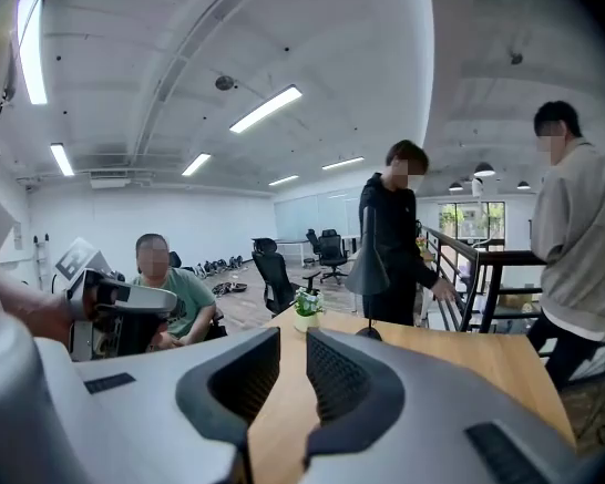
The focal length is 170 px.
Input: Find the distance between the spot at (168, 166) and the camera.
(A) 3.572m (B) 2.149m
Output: A
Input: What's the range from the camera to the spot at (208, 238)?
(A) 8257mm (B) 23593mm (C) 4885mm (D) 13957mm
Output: C
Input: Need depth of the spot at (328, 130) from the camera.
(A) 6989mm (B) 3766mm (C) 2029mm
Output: B
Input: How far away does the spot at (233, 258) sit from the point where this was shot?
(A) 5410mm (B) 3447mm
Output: A
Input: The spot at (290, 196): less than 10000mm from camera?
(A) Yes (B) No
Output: A
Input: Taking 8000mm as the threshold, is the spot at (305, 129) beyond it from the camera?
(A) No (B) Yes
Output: A
